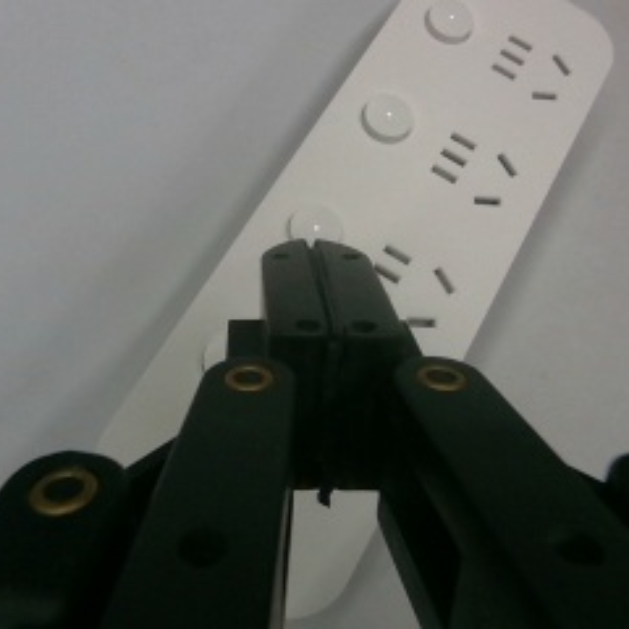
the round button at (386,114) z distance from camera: 165 millimeters
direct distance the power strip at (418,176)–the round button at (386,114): 21 millimeters
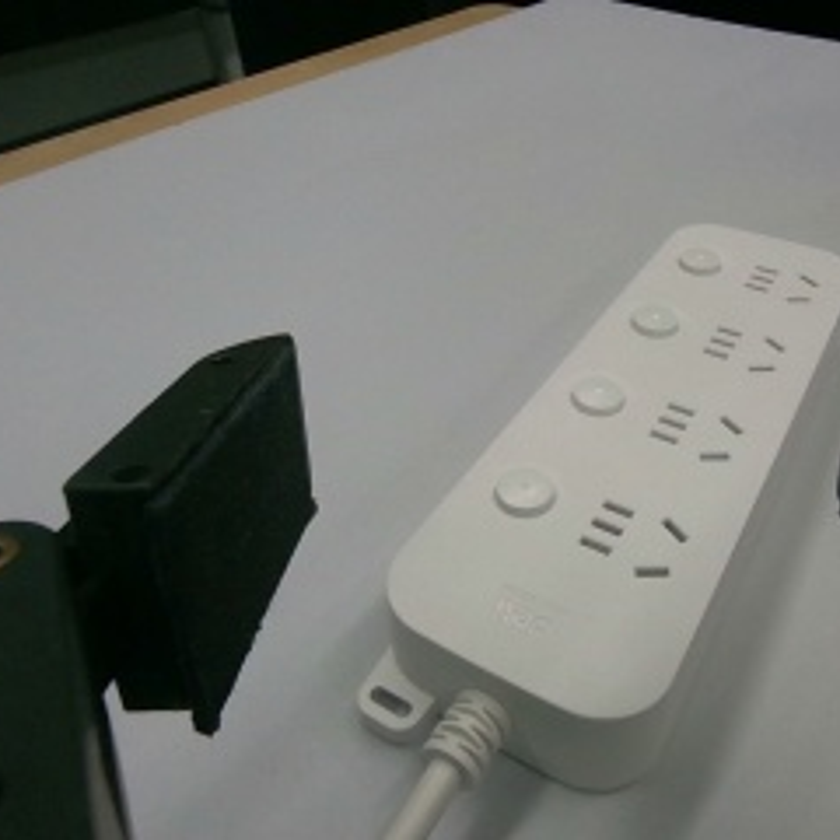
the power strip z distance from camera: 171 millimeters
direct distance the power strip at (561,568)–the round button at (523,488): 24 millimeters
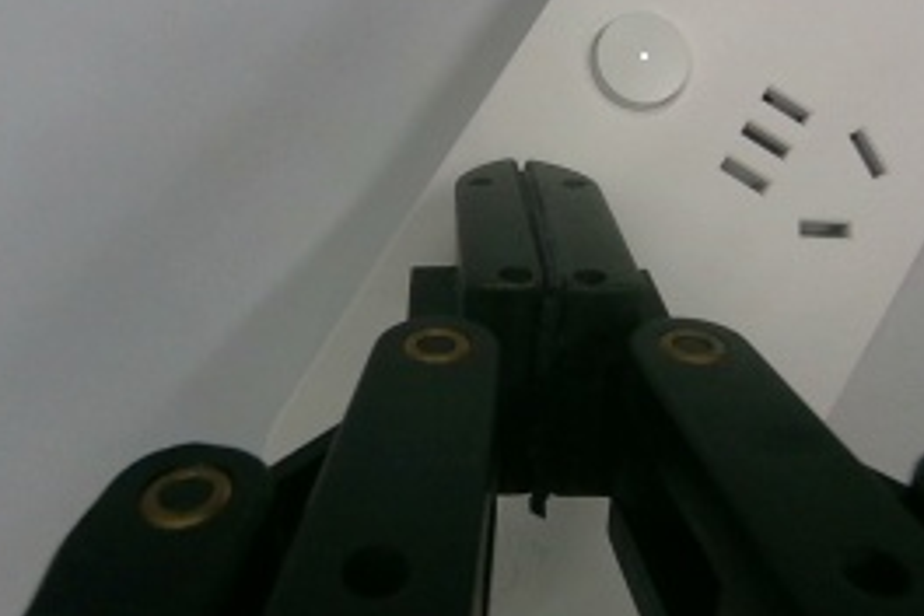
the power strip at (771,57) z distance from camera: 116 millimeters
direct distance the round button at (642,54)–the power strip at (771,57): 21 millimeters
